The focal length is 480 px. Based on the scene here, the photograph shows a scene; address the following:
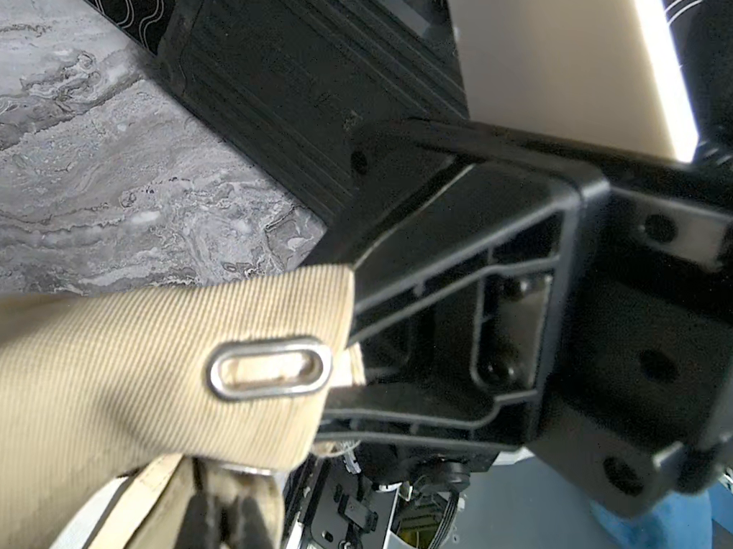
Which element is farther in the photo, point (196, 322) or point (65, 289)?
point (65, 289)

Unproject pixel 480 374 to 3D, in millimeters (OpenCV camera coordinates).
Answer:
(25, 23, 133)

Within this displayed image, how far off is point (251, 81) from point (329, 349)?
1.549 feet

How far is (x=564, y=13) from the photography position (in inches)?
4.61

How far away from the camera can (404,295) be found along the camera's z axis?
4.43 inches

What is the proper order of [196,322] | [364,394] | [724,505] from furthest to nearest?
[724,505], [364,394], [196,322]

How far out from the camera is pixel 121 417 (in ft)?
0.267

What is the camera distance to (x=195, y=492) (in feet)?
0.291

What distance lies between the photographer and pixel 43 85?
43.6 centimetres

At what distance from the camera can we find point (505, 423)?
0.143 meters

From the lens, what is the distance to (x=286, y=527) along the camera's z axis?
0.412 m

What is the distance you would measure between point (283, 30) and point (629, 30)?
16.33 inches

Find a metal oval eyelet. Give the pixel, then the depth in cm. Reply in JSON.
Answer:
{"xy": [269, 369], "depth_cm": 8.9}

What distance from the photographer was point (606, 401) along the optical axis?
139mm

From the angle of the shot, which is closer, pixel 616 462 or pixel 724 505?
pixel 616 462

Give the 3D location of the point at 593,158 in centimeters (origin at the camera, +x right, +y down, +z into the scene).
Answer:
(5.1, -2.6, 13.5)

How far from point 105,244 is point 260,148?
0.219m

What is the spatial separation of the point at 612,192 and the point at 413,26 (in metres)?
0.366
